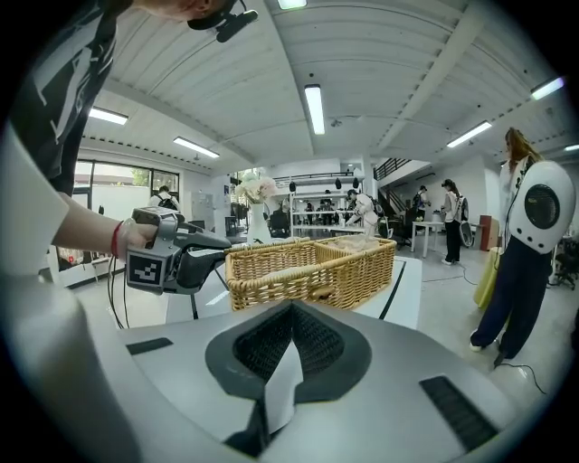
i need the depth for the spot at pixel x=236, y=128
[meters]
The spot at pixel x=236, y=128 is at a depth of 2.43 metres.
Locate any box with one point.
x=312, y=272
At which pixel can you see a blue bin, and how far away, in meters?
There isn't a blue bin in this view.
